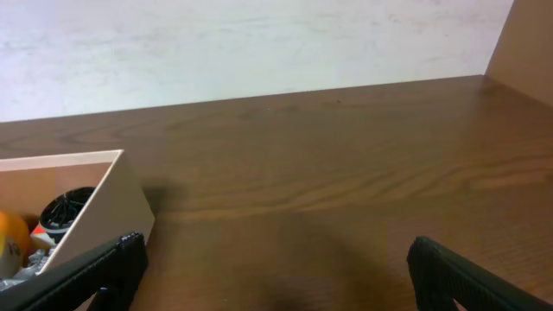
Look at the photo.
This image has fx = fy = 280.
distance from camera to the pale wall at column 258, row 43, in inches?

21.6 in

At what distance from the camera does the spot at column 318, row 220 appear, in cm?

31.8 cm

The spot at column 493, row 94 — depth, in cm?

55.1 cm

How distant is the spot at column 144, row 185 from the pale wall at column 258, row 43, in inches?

13.4 in

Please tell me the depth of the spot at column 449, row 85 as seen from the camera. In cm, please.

59.9 cm

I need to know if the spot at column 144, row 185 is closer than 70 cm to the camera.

Yes

